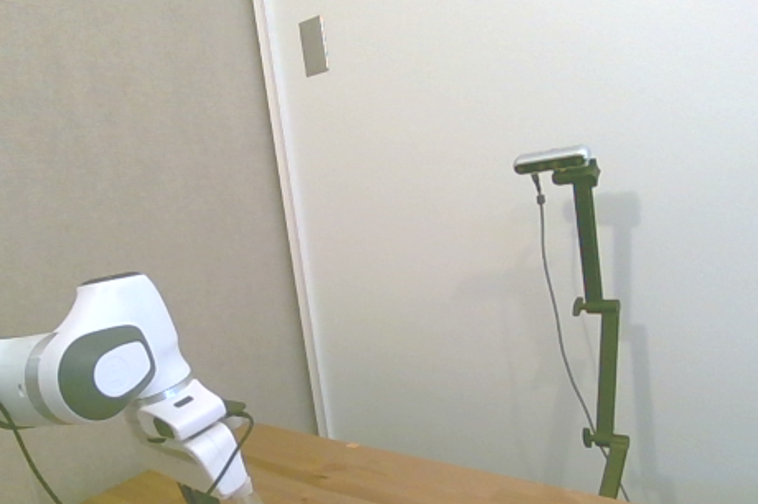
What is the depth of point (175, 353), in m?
0.72
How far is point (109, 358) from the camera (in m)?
0.62
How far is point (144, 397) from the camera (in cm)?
70.7
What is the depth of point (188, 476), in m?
0.75
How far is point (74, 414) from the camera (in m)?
0.62
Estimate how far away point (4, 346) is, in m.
0.67
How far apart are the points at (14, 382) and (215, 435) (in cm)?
20.2
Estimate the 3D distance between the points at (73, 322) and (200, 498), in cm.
25.8
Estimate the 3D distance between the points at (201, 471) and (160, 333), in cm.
15.6
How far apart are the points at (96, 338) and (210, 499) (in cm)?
25.6
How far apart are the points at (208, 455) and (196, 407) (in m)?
0.05
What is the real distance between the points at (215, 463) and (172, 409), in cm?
7.5
